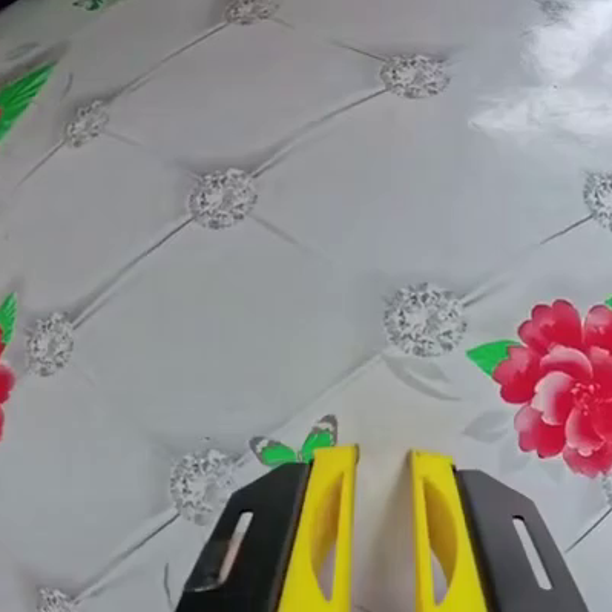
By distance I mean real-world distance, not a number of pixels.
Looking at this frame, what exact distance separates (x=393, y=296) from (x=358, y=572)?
0.332 ft

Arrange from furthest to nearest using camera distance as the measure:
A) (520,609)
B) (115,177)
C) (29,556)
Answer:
(115,177) > (29,556) > (520,609)

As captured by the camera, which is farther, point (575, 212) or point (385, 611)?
point (575, 212)

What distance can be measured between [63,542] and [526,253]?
0.737 feet

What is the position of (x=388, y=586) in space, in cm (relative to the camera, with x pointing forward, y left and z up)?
(12.6, -2.6, -9.6)

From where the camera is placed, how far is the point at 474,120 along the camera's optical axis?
177 millimetres

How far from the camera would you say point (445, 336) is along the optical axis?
0.498 ft

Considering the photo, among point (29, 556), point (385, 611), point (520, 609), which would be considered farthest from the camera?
point (29, 556)

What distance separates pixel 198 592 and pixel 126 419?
0.354ft

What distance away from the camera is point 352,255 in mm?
167

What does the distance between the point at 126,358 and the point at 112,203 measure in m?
0.074

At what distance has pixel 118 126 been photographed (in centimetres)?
20.9

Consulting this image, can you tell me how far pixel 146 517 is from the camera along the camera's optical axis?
0.150 m

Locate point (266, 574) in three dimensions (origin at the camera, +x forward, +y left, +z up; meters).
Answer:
(0.072, 0.010, -0.050)

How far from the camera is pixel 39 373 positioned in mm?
181

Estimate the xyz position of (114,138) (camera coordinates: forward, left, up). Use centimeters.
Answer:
(20.7, 9.5, 8.7)

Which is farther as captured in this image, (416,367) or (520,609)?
(416,367)

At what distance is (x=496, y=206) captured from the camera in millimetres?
164

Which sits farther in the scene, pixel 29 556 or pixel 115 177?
pixel 115 177

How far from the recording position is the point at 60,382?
0.580ft

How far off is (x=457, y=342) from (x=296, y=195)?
0.086 metres

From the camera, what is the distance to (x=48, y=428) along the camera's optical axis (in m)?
0.172

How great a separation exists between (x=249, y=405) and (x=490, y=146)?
0.468ft
